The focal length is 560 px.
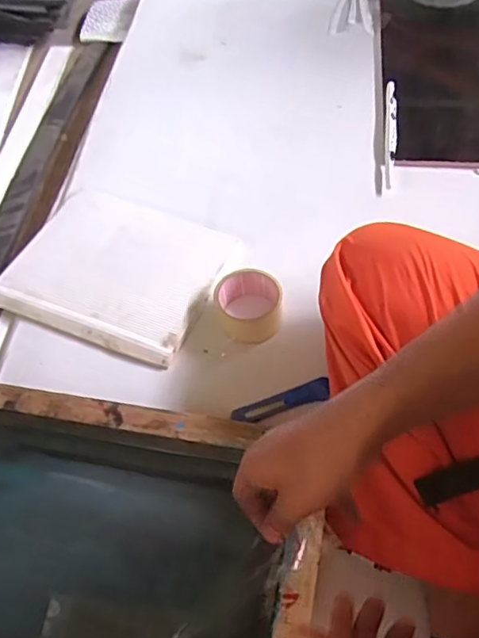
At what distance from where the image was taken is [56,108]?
1.113m

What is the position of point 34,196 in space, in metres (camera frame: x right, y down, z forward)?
(-0.350, -0.211, 0.974)

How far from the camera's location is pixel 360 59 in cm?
101.0

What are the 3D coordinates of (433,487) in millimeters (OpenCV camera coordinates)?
(178, 154, 501)

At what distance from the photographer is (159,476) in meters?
0.623

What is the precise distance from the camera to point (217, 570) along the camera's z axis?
56.4 centimetres

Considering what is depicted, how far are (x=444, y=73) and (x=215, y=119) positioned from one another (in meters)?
0.623

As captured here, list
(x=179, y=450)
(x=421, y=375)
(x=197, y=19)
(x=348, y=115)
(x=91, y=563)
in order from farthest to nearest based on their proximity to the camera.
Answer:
(x=197, y=19) > (x=348, y=115) > (x=179, y=450) > (x=91, y=563) > (x=421, y=375)

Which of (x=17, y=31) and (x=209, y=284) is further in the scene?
(x=17, y=31)

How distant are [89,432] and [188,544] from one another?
17.6 centimetres

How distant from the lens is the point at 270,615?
0.524 meters

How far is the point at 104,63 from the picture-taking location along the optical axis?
1.208 metres

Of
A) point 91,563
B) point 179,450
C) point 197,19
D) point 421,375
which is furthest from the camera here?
point 197,19

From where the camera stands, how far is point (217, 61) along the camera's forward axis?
1.043m

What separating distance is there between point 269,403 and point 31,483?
0.278 meters

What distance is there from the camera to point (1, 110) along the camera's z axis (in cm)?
113.1

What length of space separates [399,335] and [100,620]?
0.394m

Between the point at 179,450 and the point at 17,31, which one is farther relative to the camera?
the point at 17,31

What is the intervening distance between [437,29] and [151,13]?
25.34 inches

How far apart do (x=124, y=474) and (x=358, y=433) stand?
341mm

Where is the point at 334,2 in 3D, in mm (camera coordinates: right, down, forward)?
(201, -669, 1167)

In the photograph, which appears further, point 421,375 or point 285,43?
point 285,43

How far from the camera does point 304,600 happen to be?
0.502 meters
